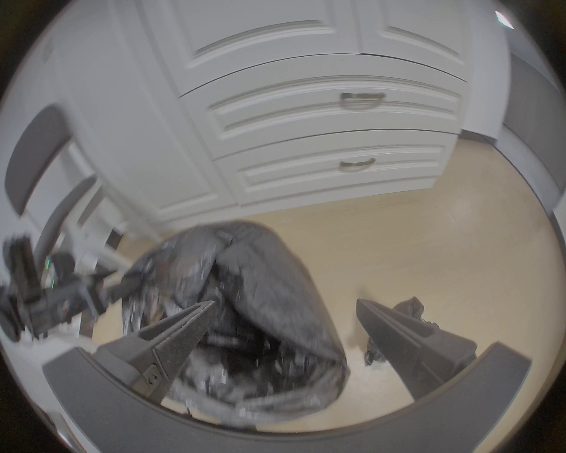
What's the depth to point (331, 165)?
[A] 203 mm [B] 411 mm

B

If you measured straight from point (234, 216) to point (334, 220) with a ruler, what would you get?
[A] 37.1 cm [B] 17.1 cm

A

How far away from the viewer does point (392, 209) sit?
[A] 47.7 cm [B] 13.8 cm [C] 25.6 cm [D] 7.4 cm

A

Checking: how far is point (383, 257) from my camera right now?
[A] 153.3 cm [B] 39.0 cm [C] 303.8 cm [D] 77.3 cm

B

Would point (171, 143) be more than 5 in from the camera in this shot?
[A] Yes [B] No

A

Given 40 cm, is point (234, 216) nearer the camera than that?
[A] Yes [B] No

B

